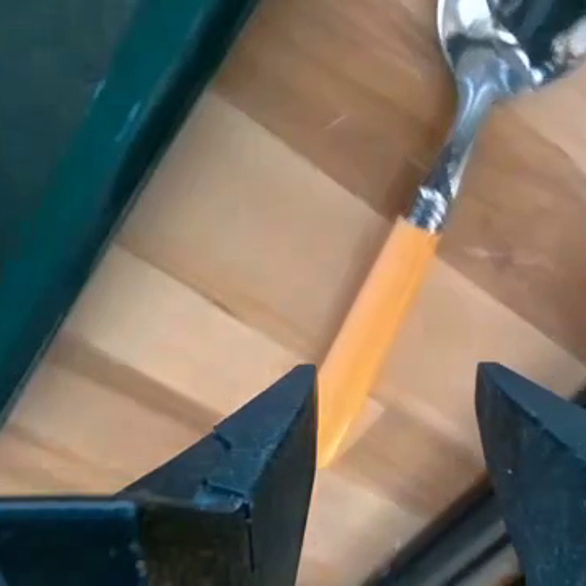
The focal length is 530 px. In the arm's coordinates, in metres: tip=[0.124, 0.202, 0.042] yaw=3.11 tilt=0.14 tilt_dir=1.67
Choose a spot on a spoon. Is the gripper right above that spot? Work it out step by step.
Spoon: at (515, 41)
Spot straight below the gripper: (383, 267)
Error right in the image ~ 0.031 m
Error up in the image ~ 0.062 m
Image right, in the arm's axes = (cos(yaw), sin(yaw)) = (cos(3.11), sin(3.11)) = (-1.000, 0.032)
Image up, in the arm's axes = (-sin(yaw), cos(yaw)) = (-0.032, -1.000)
Move = error right * image right + error up * image up = 0.031 * (-1.000, 0.032) + 0.062 * (-0.032, -1.000) = (-0.033, -0.061) m
Goal = tip + move = (0.124, 0.202) + (-0.033, -0.061) = (0.091, 0.141) m
Distance to move = sqrt((-0.033)**2 + (-0.061)**2) = 0.069 m
Lined up (within 0.02 m)? 0.069 >= 0.02, so no
